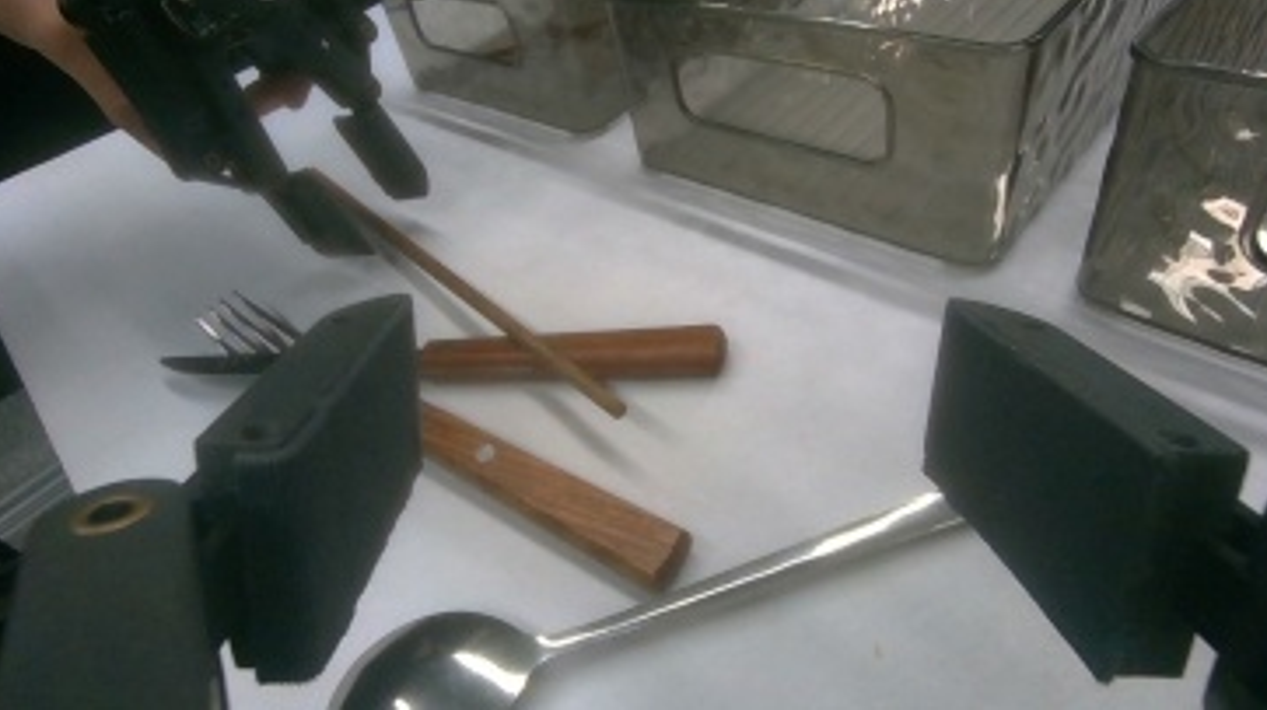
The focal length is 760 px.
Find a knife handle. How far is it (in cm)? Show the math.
Location: (582, 512)
Edges: (535, 519), (560, 469)
Span in the image = √((560 - 535)² + (519 - 469)²) = 56 px
Physical span ≈ 1.4 cm
Depth = focal length · physical span / span in the image = 760 · 1.4 / 56 = 19.0 cm
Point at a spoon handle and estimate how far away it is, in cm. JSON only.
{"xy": [918, 519], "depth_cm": 18.3}
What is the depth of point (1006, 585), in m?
0.17
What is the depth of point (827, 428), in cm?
20.9
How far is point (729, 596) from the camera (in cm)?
17.9
